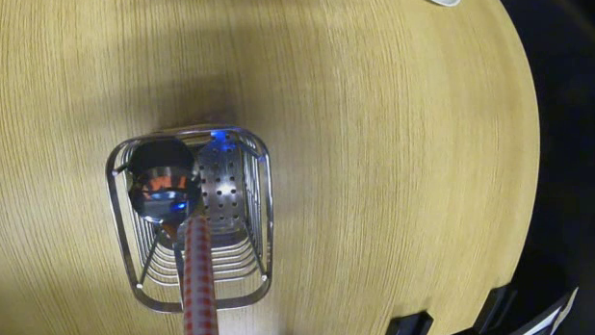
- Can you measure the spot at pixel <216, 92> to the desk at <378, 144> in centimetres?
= 13.5
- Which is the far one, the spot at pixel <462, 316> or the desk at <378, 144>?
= spot at pixel <462, 316>
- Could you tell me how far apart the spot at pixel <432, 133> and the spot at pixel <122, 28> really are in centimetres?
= 27.0
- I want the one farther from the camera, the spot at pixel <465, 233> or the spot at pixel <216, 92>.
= spot at pixel <465, 233>
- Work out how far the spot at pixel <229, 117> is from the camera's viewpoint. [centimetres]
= 22.7
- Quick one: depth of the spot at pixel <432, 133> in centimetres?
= 27.1
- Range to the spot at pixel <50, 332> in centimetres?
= 21.9
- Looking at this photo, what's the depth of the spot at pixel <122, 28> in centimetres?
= 19.4
